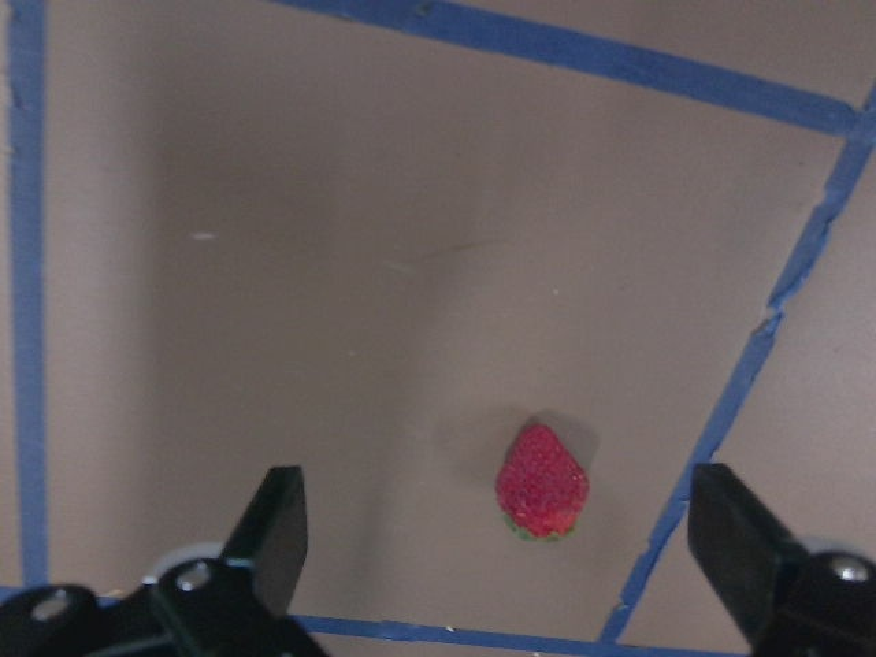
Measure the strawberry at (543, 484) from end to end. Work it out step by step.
True size ~ 3.3 cm
Endpoints: (520, 534), (562, 444)
Size in pixels = sqrt((562 - 520)**2 + (534 - 444)**2) = 99 px
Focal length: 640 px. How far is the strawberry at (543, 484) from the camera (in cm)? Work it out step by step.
Distance from the camera = focal length * true size / size in pixels = 640 * 3.3 / 99 = 21.3 cm
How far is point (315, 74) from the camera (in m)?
0.177
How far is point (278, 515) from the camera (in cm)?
12.4
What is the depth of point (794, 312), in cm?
22.0
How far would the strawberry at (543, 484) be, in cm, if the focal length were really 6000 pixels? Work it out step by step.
Distance from the camera = focal length * true size / size in pixels = 6000 * 3.3 / 99 = 200.0 cm
